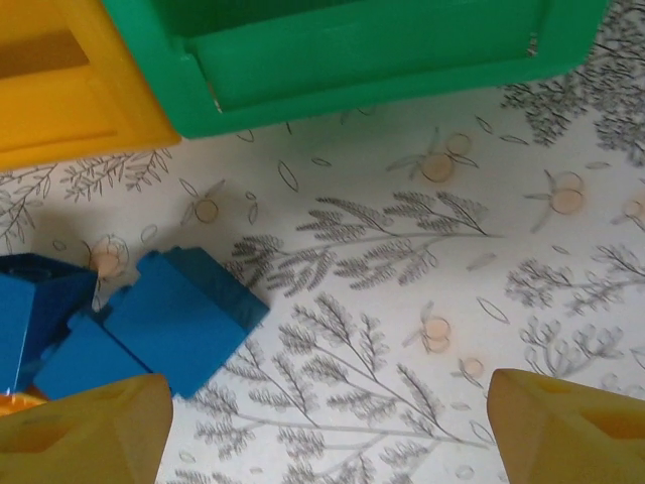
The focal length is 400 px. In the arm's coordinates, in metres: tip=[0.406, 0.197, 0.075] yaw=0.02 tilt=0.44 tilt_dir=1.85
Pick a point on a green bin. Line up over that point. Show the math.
Green bin: at (229, 66)
Going straight down, the gripper lands at: (346, 331)
Offset right in the picture ≈ -0.026 m
Offset up in the picture ≈ 0.084 m
Picture right, in the arm's axes = (cos(yaw), sin(yaw)) = (cos(0.02), sin(0.02)) = (1.000, 0.020)
Picture up, in the arm's axes = (-sin(yaw), cos(yaw)) = (-0.020, 1.000)
Move = offset right × picture right + offset up × picture up = -0.026 × (1.000, 0.020) + 0.084 × (-0.020, 1.000) = (-0.028, 0.083) m
Target = tip + move = (0.406, 0.197) + (-0.028, 0.083) = (0.378, 0.280) m
Distance to move = √((-0.028)² + 0.083²) = 0.088 m
Lined up before moving (within 0.02 m)? 0.088 ≥ 0.02, so no
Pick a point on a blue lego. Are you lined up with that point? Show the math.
Blue lego: at (43, 289)
Going straight down, the gripper lands at: (346, 331)
Offset right in the picture ≈ -0.102 m
Offset up in the picture ≈ 0.021 m
Picture right, in the arm's axes = (cos(yaw), sin(yaw)) = (cos(0.02), sin(0.02)) = (1.000, 0.020)
Picture up, in the arm's axes = (-sin(yaw), cos(yaw)) = (-0.020, 1.000)
Move = offset right × picture right + offset up × picture up = -0.102 × (1.000, 0.020) + 0.021 × (-0.020, 1.000) = (-0.102, 0.019) m
Target = tip + move = (0.406, 0.197) + (-0.102, 0.019) = (0.304, 0.216) m
Distance to move = √((-0.102)² + 0.019²) = 0.104 m
Lined up (within 0.02 m)? 0.104 ≥ 0.02, so no
